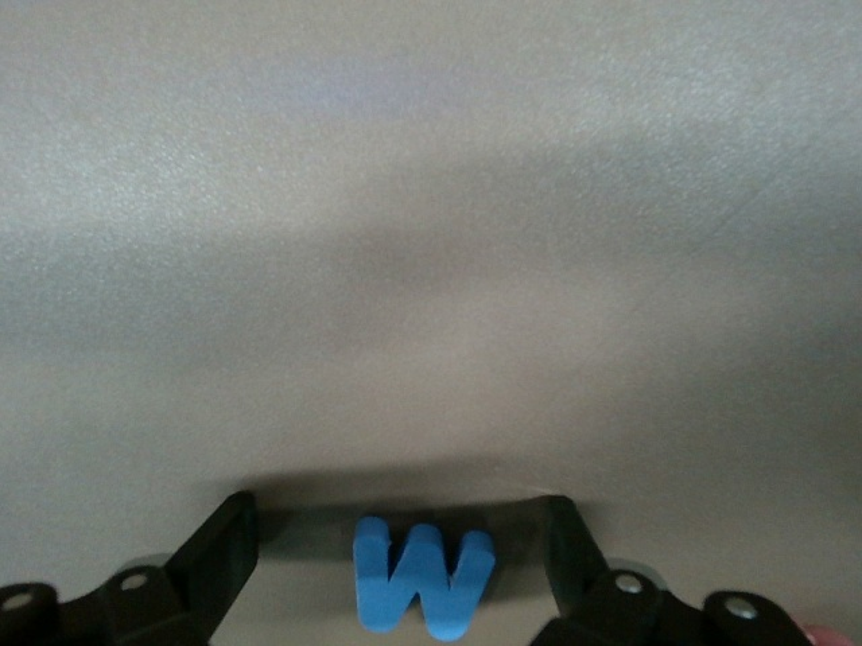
Which way is the blue letter from the gripper, left or right?
Right
What's the distance to the blue letter from the camera position? No need to be exact.
139 millimetres
How much should the hand move up or down, in its own frame, to line up with the blue letter? No need to be exact.
Down by 8 millimetres
